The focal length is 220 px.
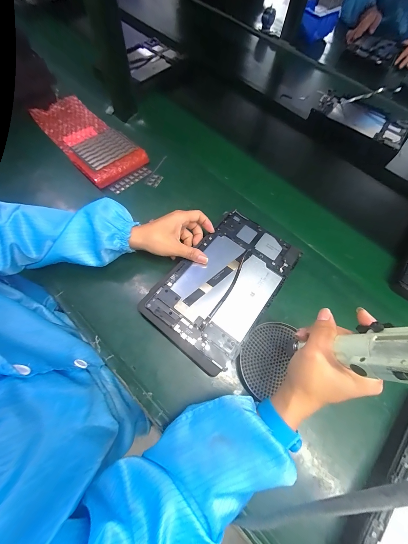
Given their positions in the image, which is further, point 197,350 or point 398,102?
point 398,102

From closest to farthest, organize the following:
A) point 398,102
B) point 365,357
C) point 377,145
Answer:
point 365,357 < point 377,145 < point 398,102

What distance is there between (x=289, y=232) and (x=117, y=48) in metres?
0.475

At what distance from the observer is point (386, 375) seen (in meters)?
0.165

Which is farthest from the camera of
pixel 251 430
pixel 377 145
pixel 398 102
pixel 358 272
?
pixel 398 102

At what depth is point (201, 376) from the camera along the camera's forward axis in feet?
1.018

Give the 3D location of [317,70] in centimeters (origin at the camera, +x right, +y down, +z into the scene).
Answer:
(38.0, -67.3, 72.7)

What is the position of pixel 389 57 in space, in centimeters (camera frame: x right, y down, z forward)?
(59.8, -69.2, 70.1)

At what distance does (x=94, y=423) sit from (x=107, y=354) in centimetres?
9.0

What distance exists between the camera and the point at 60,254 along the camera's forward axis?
0.317 metres

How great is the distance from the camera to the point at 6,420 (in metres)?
0.191

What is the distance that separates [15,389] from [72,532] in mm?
131

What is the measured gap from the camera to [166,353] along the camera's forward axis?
1.064ft

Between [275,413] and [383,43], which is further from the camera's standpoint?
[383,43]

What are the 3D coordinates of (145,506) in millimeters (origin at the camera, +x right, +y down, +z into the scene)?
(-59, 235, 216)

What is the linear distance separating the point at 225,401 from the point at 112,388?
0.262m

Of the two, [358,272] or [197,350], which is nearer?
[197,350]

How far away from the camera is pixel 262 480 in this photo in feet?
0.644

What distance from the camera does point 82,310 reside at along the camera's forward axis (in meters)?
0.338

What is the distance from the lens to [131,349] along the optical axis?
1.051ft

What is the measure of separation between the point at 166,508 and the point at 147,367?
14.5 cm

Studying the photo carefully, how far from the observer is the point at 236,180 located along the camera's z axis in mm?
475

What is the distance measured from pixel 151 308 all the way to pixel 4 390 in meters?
0.170
